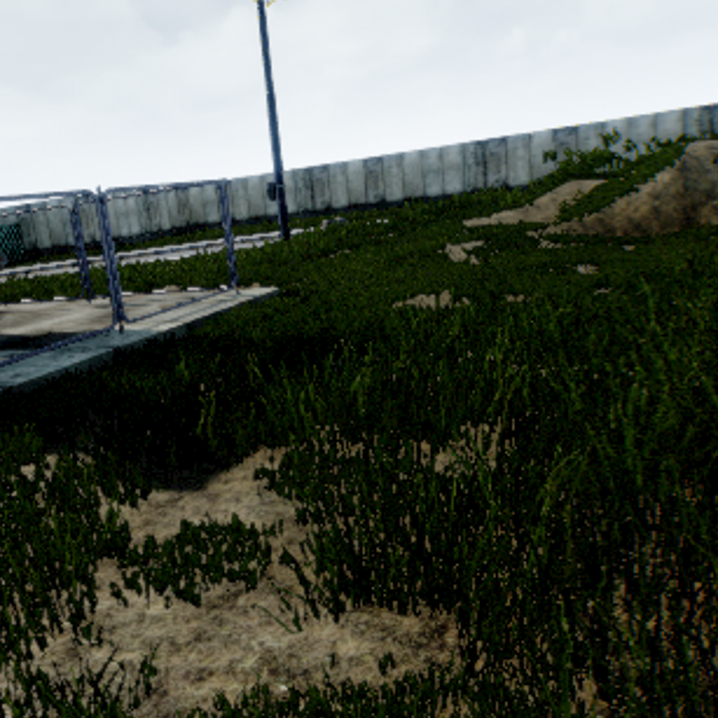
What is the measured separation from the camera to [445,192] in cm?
4794

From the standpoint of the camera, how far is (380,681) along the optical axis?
9.75 ft

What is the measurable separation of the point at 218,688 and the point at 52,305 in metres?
15.1

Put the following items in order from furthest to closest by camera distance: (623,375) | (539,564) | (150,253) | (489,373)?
(150,253), (489,373), (623,375), (539,564)

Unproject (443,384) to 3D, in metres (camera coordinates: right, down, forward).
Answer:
(0.62, 0.22, 6.21)

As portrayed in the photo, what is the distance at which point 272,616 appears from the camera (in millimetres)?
3219

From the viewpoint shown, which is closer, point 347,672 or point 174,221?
point 347,672

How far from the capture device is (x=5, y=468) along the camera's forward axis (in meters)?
5.59

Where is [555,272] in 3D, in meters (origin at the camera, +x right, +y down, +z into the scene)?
(2.88, -1.31, 12.49)

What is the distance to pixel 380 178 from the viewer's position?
161 ft

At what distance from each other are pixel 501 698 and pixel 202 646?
50.3 inches

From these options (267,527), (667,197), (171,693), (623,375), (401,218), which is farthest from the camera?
(401,218)

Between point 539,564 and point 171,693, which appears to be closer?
point 171,693

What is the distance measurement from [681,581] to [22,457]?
182 inches

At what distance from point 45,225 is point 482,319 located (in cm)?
4043

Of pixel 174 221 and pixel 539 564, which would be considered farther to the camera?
pixel 174 221

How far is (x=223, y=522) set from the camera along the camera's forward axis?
14.0 ft

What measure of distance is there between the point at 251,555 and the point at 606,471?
5.99 ft

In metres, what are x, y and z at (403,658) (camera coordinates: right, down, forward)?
(0.16, 1.23, 3.12)

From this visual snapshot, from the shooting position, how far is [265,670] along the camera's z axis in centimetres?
305

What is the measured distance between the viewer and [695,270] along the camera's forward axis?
1116 centimetres

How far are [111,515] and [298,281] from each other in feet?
38.1

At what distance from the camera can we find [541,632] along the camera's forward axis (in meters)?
3.20
